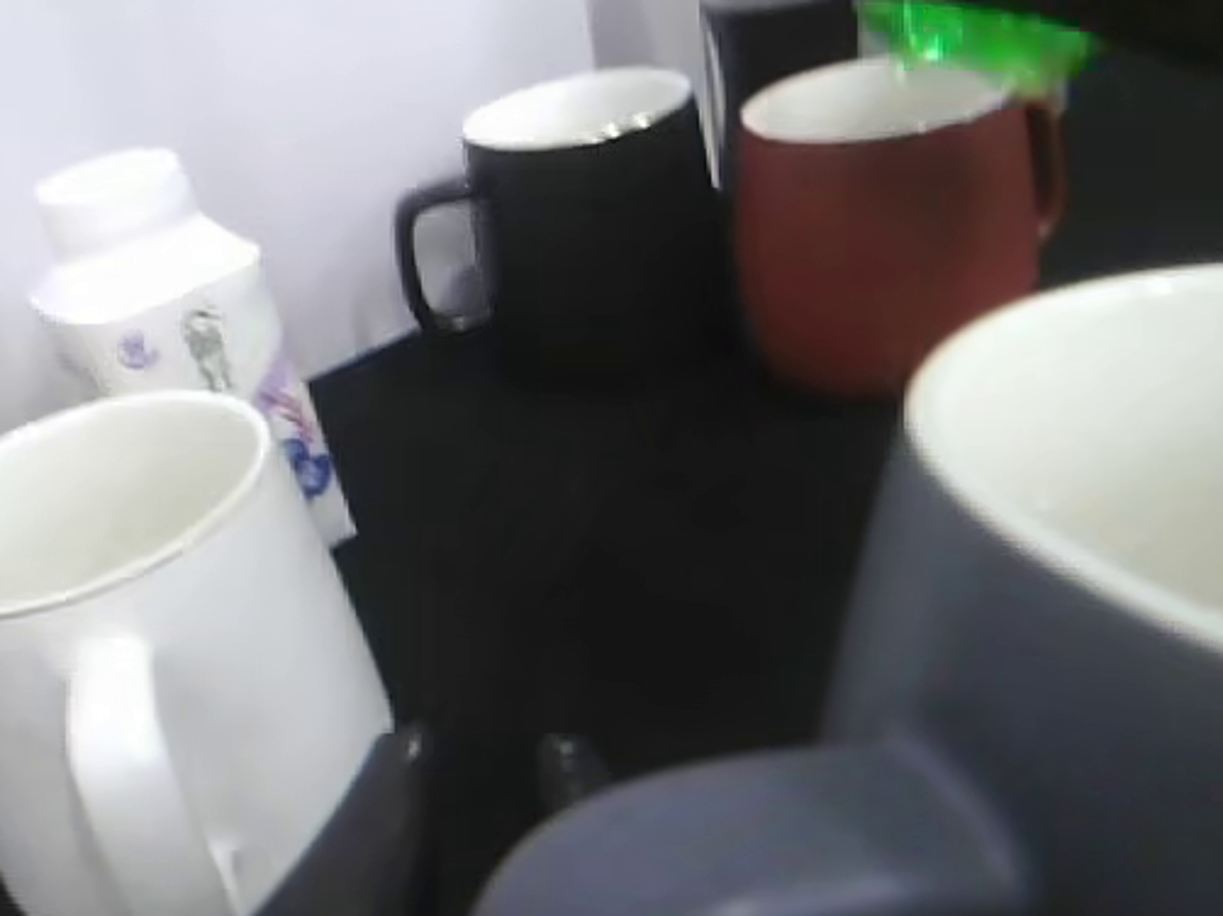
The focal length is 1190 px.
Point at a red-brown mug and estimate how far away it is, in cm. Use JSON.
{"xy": [883, 210], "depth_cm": 33.8}
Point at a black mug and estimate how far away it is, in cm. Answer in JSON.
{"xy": [615, 210], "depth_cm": 39.0}
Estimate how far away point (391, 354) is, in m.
0.476
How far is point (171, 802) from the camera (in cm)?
18.4
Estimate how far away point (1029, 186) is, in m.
0.347
